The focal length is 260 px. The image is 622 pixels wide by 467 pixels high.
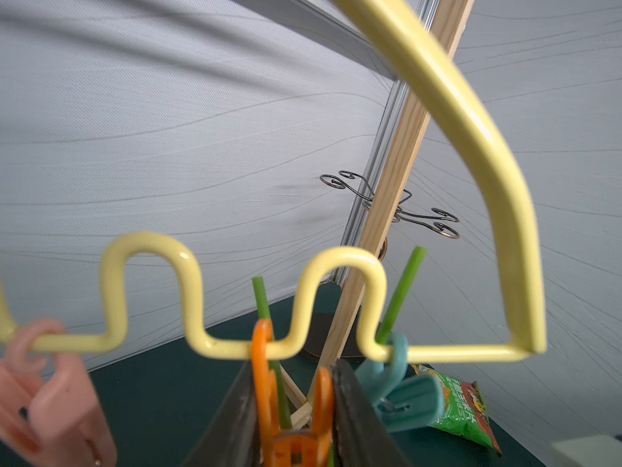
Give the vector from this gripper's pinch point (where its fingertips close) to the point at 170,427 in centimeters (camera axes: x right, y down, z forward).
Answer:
(-19.9, 21.3, 27.5)

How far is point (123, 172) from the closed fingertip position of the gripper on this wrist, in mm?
359

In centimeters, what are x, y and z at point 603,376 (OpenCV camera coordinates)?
(48.1, 21.9, 45.9)

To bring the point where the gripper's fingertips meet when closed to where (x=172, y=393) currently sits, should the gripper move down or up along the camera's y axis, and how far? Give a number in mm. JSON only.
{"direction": "down", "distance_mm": 188}

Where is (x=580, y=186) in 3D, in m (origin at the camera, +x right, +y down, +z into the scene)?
(0.445, -0.073, 0.451)

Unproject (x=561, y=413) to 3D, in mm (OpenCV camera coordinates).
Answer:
(451, 305, 502)

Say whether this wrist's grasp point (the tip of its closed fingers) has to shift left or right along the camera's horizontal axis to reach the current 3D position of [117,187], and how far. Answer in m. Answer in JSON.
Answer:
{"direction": "left", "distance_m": 0.253}

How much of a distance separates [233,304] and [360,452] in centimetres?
54.9

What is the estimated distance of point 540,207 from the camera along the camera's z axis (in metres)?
0.490

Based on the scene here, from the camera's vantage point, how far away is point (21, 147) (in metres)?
0.258

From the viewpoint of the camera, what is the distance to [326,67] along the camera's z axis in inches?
18.30

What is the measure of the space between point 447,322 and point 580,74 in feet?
1.600

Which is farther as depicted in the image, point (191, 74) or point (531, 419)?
point (531, 419)

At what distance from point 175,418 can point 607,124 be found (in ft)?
2.555

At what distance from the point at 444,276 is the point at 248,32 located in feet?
1.943

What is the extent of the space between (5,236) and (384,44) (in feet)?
1.394

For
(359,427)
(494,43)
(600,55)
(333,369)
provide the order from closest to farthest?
(359,427), (333,369), (600,55), (494,43)

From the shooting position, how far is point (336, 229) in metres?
0.725

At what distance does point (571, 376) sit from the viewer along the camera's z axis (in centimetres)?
48.6

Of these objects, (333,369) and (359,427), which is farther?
(333,369)

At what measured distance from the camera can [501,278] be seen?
0.087m

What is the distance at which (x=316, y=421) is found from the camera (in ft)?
0.268

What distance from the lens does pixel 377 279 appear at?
0.092 meters

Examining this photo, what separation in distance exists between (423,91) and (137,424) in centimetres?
49.6

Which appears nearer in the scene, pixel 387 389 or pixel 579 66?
pixel 387 389

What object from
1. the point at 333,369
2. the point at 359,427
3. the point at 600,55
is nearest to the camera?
the point at 359,427

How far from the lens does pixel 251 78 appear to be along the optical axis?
1.263ft
